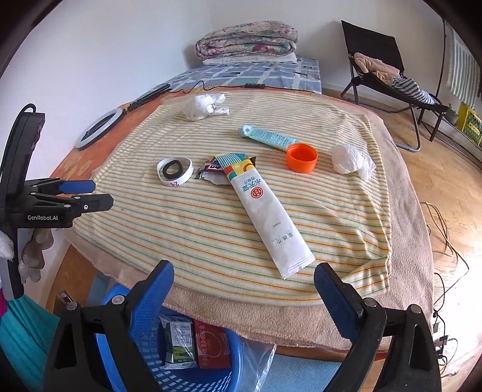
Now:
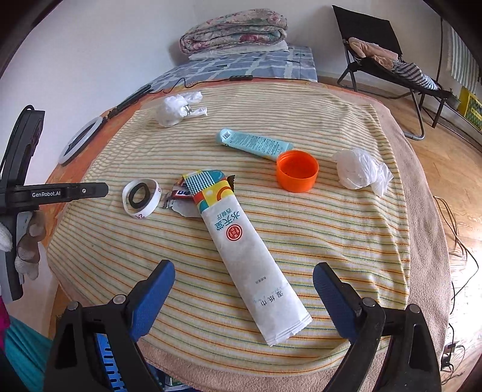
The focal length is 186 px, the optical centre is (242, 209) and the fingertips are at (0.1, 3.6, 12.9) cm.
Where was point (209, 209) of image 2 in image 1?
[237, 177]
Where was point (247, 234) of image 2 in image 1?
[266, 193]
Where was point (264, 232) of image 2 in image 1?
[277, 196]
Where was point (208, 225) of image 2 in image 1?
[236, 188]
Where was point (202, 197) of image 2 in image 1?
[232, 169]
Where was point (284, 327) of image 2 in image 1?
[295, 260]
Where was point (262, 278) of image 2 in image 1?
[278, 223]
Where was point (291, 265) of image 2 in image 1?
[298, 219]
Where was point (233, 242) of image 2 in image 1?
[256, 199]
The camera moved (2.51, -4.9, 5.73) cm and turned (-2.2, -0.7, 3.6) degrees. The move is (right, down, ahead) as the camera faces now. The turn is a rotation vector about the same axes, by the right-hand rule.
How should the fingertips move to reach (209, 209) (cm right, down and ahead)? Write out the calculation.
Match in image 1: (237, 177)
Lens distortion: small
Without the rotation = (237, 177) rotated by (2.2, 0.7, -3.6) degrees = (237, 170)
Parallax in y = 170 - 209 = -39 px
Pixels from centre = 170 - 209 = -39 px
Depth = (focal length · move down - pixels from centre · move ahead) / parallax = (186 · (-4.9) - (-39) · 5.73) / (-39) = (-911.4 - (-223.47)) / (-39) = -687.93 / (-39) = 17.6 cm
Right of the camera = (x - centre x) · depth / focal length = (209 - 242) · 17.6 / 186 = -3.1 cm
Down from the camera = (y - centre y) · depth / focal length = (209 - 209) · 17.6 / 186 = 0.0 cm
Offset = (right, down, depth) - fingertips = (-3.1, 0.0, 17.6) - (0.1, 3.6, 12.9) = (-3.2, -3.6, 4.7) cm
Is that point where the fingertips would close? no
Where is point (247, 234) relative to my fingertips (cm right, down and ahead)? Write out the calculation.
Match in image 1: (266, 193)
Lens distortion: small
Without the rotation = (266, 193) rotated by (2.2, 0.7, -3.6) degrees = (267, 184)
Parallax in y = 184 - 234 = -50 px
Pixels from centre = 184 - 209 = -25 px
Depth = (focal length · move down - pixels from centre · move ahead) / parallax = (186 · (-4.9) - (-25) · 5.73) / (-50) = (-911.4 - (-143.25)) / (-50) = -768.15 / (-50) = 15.4 cm
Right of the camera = (x - centre x) · depth / focal length = (247 - 242) · 15.4 / 186 = 0.4 cm
Down from the camera = (y - centre y) · depth / focal length = (234 - 209) · 15.4 / 186 = 2.1 cm
Offset = (right, down, depth) - fingertips = (0.4, 2.1, 15.4) - (0.1, 3.6, 12.9) = (0.3, -1.5, 2.5) cm
Is that point where the fingertips would close? no
